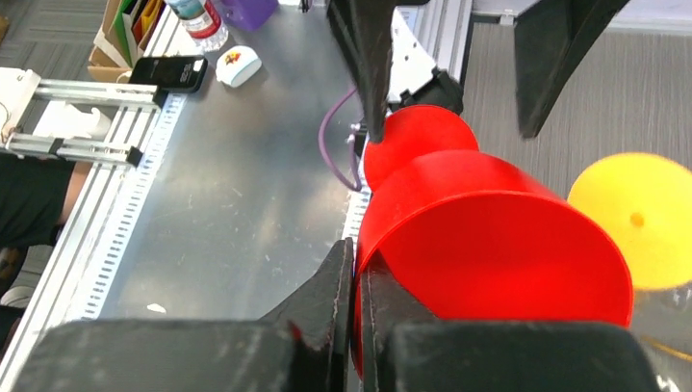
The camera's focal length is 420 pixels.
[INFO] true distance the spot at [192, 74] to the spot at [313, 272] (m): 0.422
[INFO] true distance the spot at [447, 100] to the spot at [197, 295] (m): 0.437
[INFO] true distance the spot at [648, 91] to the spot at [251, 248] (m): 0.628
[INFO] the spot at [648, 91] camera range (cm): 58.9
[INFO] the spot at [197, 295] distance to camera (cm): 60.7
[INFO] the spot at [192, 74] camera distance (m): 0.747
